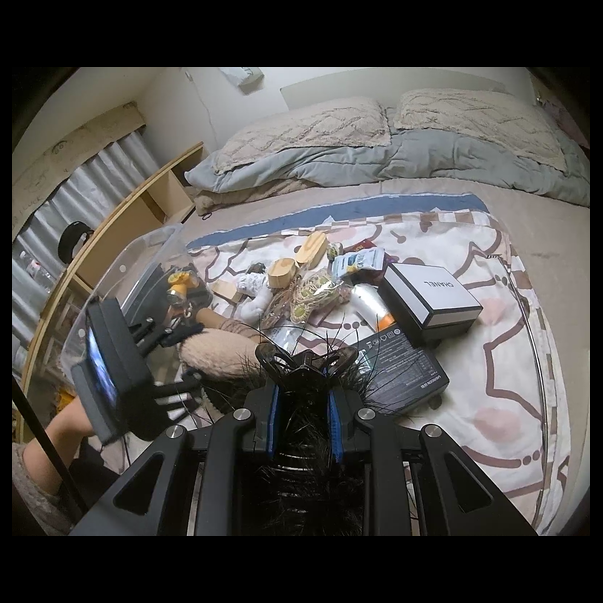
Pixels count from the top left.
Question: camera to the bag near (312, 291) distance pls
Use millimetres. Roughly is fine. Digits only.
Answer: 348

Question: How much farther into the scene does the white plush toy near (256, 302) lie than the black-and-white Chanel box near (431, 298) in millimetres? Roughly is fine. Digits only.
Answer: 176

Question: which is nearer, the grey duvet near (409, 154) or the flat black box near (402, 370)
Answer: flat black box

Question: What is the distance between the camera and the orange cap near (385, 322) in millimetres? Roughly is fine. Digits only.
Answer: 271

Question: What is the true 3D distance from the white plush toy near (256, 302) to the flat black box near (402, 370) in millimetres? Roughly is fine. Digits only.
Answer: 265

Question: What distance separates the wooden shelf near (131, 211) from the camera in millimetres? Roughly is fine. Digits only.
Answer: 837

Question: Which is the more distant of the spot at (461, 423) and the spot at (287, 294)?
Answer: spot at (287, 294)

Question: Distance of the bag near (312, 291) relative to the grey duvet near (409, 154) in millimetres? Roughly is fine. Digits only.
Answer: 544

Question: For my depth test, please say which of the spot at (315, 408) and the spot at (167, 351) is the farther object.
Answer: spot at (167, 351)

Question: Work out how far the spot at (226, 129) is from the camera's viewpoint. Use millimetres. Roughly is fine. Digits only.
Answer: 868

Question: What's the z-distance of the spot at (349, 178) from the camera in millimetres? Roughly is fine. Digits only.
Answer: 589

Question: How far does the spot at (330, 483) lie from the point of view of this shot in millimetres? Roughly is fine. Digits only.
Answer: 76

